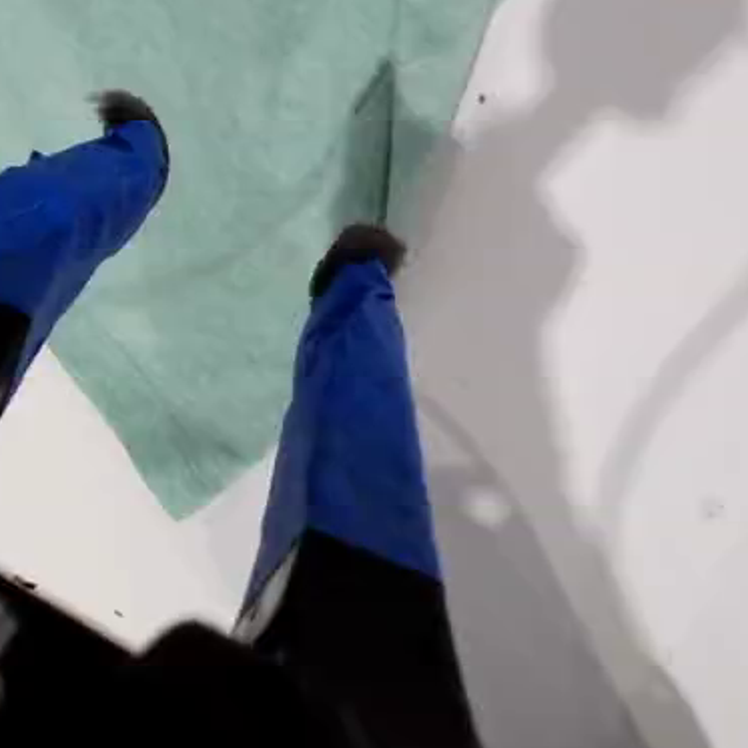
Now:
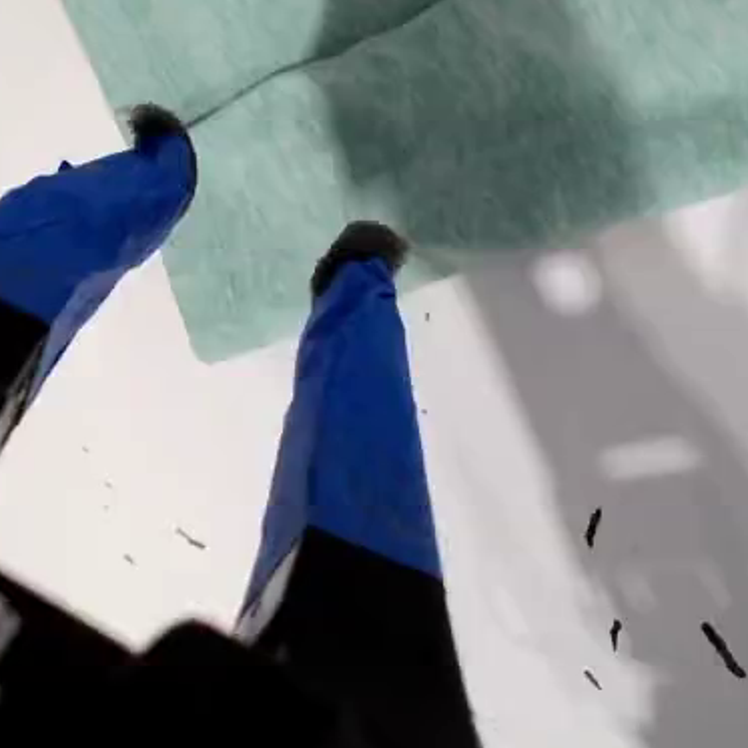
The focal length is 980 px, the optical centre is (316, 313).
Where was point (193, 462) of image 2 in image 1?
[25, 496]
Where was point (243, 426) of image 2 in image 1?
[62, 451]
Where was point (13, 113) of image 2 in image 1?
out of view
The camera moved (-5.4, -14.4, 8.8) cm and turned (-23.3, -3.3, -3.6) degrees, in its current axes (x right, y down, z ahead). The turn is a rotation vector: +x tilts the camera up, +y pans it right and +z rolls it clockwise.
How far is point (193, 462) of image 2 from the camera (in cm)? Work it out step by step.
Match in image 1: (25, 496)
Lens distortion: small
Without the rotation = (25, 496) rotated by (23.3, 3.3, 3.6) degrees = (85, 75)
Parallax in y = 75 − 462 = -387 px
Pixels from centre = 75 − 313 = -238 px
Depth = (focal length × move down − pixels from centre × move ahead) / parallax = (980 × (-14.4) − (-238) × 8.8) / (-387) = (-14112 − (-2094.4)) / (-387) = -12017.6 / (-387) = 31.1 cm
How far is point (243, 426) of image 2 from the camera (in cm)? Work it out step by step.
Match in image 1: (62, 451)
Lens distortion: small
Without the rotation = (62, 451) rotated by (23.3, 3.3, 3.6) degrees = (120, 31)
Parallax in y = 31 − 426 = -395 px
Pixels from centre = 31 − 313 = -282 px
Depth = (focal length × move down − pixels from centre × move ahead) / parallax = (980 × (-14.4) − (-282) × 8.8) / (-395) = (-14112 − (-2481.6)) / (-395) = -11630.4 / (-395) = 29.4 cm
